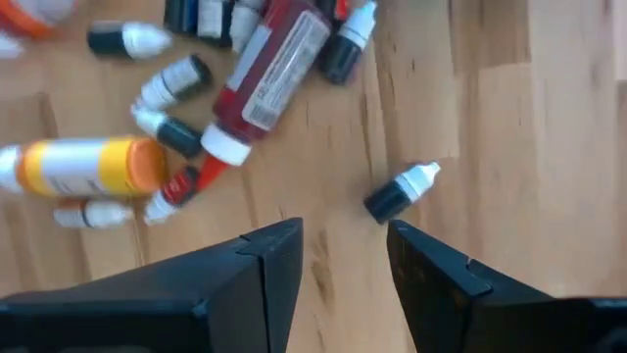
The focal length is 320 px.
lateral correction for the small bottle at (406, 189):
right
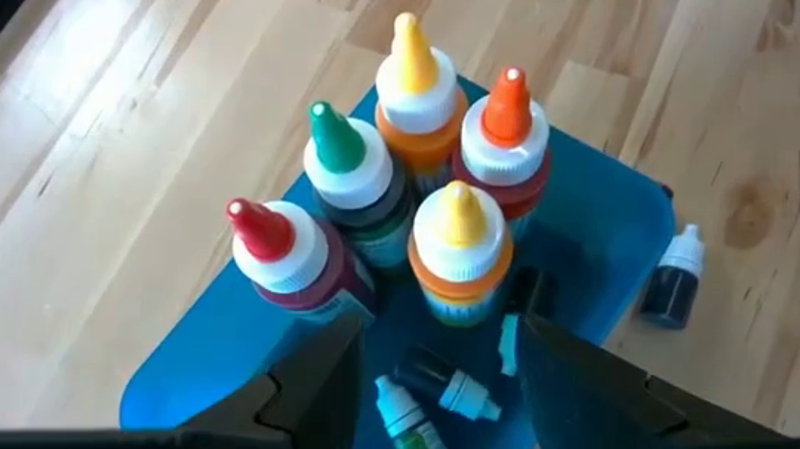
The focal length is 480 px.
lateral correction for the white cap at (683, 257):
right
